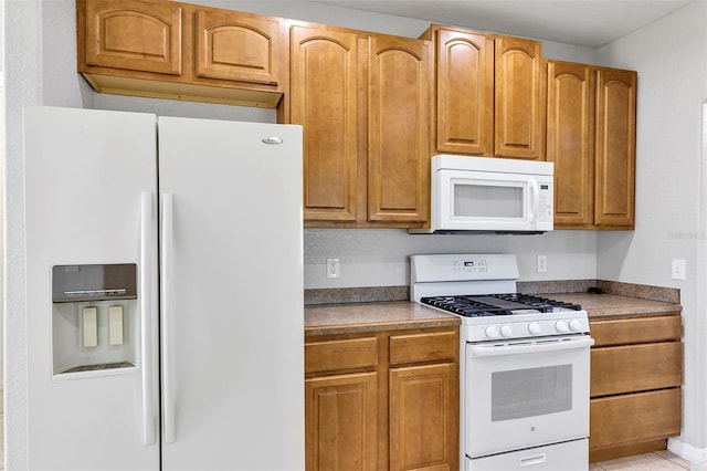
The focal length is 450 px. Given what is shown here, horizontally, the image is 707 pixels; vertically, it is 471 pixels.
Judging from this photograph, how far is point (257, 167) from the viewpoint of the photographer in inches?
70.3

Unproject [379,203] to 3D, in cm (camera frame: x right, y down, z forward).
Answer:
(14, -17, 248)

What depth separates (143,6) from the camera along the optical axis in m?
2.12

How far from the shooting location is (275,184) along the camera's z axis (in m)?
1.81

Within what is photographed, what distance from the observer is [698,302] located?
262cm

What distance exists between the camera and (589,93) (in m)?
2.92

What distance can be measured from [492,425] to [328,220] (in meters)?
1.32

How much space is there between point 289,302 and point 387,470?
3.33ft

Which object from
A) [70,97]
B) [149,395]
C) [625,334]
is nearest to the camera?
[149,395]

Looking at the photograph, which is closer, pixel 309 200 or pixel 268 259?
pixel 268 259

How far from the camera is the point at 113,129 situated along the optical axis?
1.60m

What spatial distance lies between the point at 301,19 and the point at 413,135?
38.6 inches

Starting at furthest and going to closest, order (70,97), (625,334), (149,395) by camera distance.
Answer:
(625,334) → (70,97) → (149,395)

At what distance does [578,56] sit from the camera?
3299 mm

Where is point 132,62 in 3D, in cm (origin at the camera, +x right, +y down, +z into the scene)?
(-105, -82, 212)

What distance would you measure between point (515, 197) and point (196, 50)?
1.93 m

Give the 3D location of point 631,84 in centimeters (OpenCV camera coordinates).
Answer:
(187, -101, 301)

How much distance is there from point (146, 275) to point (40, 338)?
0.40 meters

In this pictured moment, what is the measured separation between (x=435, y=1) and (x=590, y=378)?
91.8 inches

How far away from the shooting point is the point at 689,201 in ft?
8.79

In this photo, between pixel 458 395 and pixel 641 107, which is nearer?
pixel 458 395

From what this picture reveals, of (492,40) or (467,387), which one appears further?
(492,40)

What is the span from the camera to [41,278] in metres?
1.54
